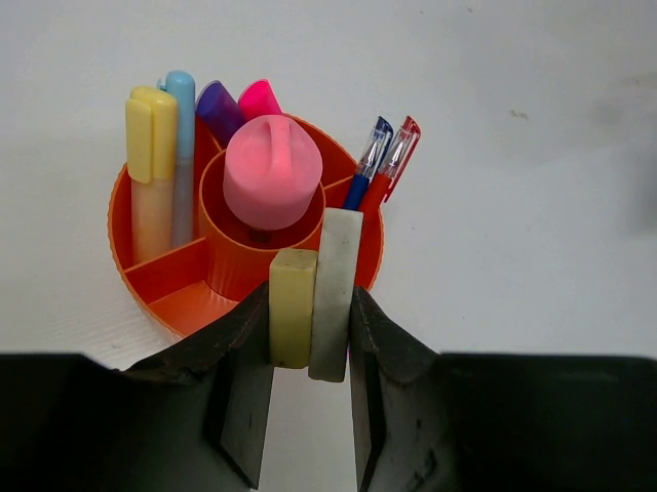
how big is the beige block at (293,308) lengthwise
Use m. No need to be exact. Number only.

0.04

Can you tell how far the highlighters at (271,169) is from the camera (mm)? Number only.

161

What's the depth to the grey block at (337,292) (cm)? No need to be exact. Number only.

13

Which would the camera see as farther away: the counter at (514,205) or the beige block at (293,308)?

counter

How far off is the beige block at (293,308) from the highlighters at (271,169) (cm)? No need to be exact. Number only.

6

